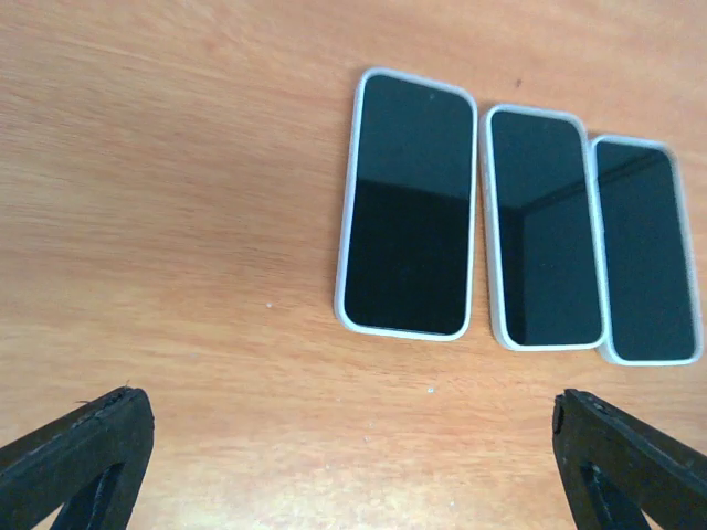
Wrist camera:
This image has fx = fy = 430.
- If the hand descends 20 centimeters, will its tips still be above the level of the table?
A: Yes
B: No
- B: No
